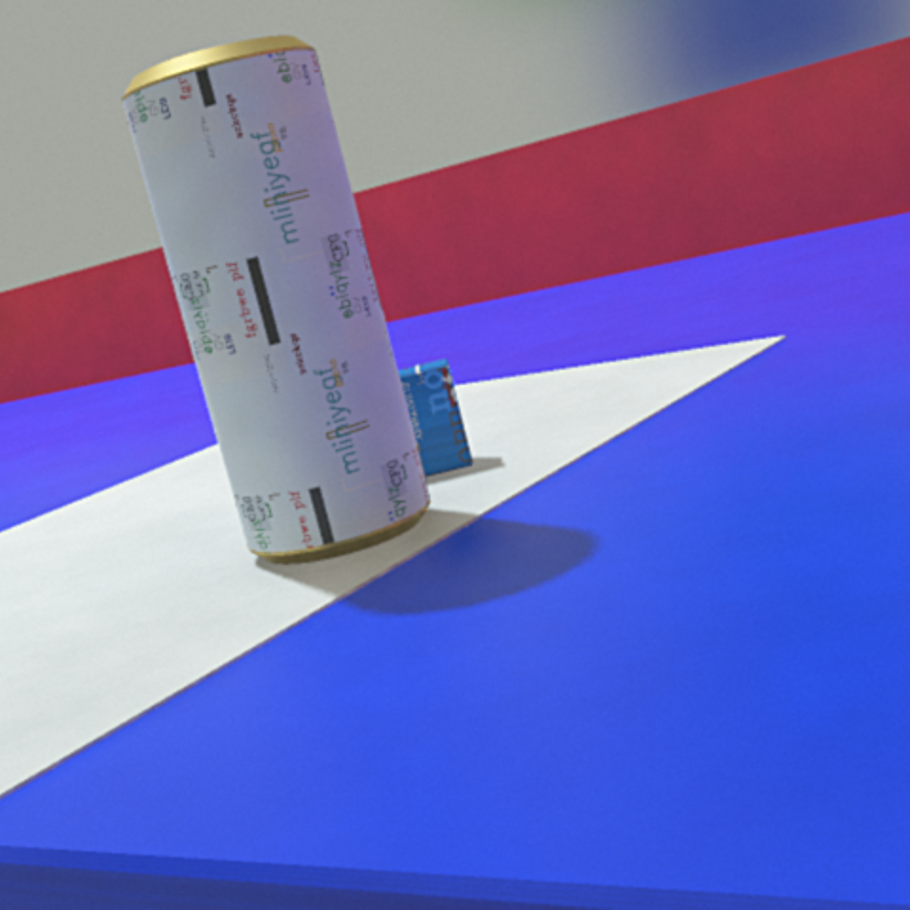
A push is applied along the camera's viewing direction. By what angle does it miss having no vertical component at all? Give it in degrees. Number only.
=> 10
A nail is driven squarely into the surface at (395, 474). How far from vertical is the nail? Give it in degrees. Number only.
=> 90
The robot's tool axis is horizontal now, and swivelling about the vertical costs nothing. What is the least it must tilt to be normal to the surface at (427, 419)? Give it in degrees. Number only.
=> 0
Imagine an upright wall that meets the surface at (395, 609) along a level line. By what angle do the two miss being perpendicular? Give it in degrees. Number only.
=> 0
